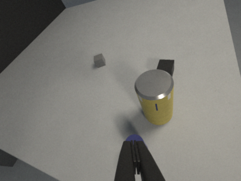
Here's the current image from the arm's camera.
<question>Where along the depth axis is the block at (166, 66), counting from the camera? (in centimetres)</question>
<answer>Depth: 33.2cm.</answer>
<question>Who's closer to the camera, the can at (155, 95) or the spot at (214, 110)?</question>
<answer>The can at (155, 95), I think.</answer>
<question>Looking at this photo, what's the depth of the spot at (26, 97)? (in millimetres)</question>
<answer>About 515mm.</answer>
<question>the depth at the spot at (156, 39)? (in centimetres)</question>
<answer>Maybe 47.1cm.</answer>
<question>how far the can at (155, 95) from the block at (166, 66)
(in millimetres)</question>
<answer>Approximately 168mm.</answer>
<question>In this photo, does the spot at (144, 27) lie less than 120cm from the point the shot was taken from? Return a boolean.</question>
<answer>True</answer>
